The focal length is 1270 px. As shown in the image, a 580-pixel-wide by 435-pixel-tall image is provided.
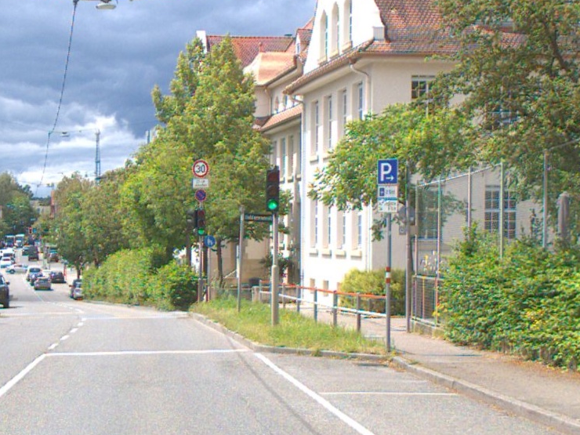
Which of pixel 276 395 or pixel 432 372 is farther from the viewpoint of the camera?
pixel 432 372

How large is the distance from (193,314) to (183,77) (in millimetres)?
37227

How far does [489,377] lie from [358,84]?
34.2 metres

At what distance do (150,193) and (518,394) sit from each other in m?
32.8

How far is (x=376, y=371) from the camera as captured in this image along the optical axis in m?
20.4

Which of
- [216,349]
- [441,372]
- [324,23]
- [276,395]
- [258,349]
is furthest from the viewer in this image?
[324,23]

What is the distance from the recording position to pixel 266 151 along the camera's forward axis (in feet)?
253

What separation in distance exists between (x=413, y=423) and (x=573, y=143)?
25.7 ft

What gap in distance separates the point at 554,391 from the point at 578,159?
14.5ft

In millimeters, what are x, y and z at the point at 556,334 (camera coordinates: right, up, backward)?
(3909, -1658, -19431)

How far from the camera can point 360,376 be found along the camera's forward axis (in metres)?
19.4

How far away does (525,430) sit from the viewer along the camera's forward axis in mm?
13106

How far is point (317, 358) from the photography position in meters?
22.6

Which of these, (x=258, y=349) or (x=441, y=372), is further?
(x=258, y=349)

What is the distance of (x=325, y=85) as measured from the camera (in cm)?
5526

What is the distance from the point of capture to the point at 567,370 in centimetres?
1875

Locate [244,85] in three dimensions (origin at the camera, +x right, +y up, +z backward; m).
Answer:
(-2.84, 7.65, -77.67)

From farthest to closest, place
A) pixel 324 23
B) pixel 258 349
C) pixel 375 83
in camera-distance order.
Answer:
1. pixel 324 23
2. pixel 375 83
3. pixel 258 349

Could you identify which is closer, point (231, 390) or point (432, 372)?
point (231, 390)

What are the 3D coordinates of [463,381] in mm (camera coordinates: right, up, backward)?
(2319, -2109, -17462)

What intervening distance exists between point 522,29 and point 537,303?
13.8 feet

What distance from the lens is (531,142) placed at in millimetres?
18814

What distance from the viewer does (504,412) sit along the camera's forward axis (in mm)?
14881
